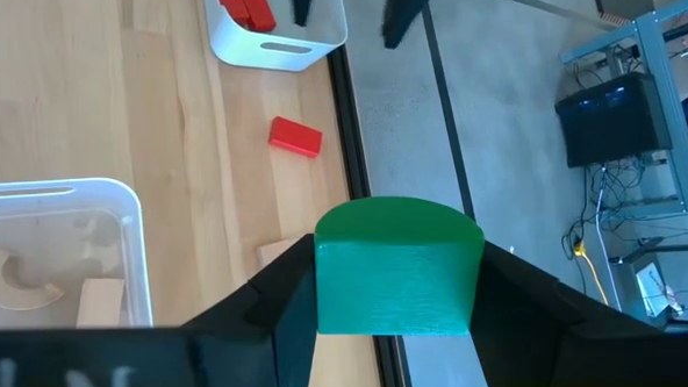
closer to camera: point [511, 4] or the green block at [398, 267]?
the green block at [398, 267]
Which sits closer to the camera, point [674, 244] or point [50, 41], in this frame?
point [50, 41]
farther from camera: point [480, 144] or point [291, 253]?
point [480, 144]
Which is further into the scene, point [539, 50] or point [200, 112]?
point [539, 50]
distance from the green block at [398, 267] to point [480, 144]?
~2.023 meters
